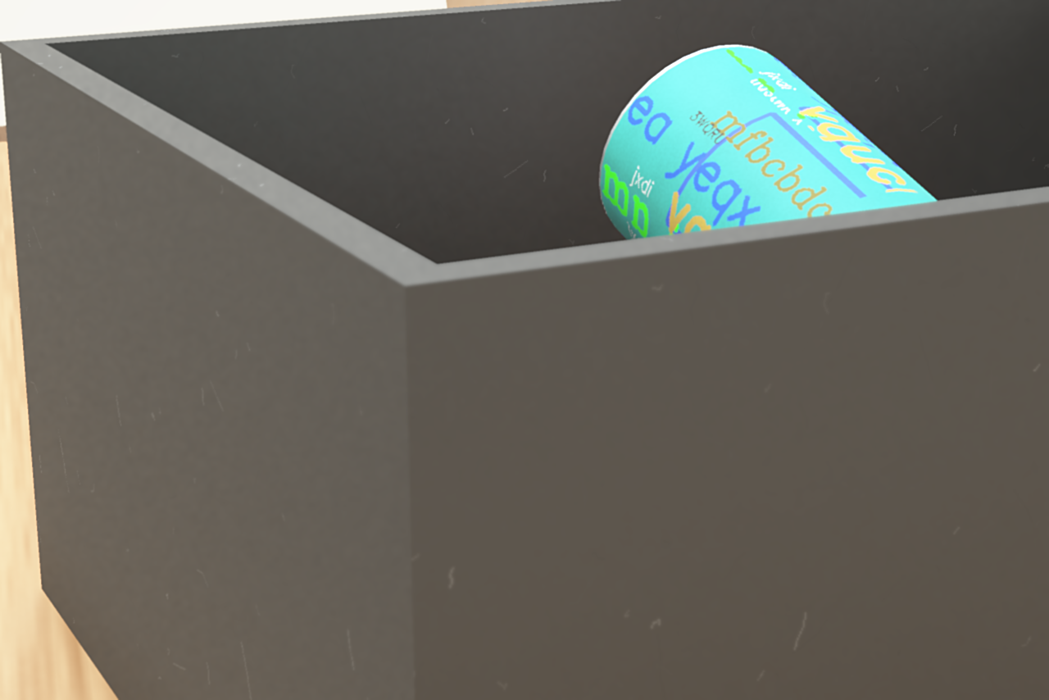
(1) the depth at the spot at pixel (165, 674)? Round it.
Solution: About 55 centimetres.
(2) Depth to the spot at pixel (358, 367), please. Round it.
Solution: About 39 centimetres.
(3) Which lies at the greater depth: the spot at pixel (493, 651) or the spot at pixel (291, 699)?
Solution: The spot at pixel (291, 699).
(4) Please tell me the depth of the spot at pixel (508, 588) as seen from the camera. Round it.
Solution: About 39 centimetres.
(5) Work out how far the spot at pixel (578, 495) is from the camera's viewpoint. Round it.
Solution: About 39 centimetres.
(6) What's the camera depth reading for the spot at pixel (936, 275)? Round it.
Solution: About 42 centimetres.
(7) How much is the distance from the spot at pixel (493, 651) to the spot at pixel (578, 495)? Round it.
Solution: About 3 centimetres.
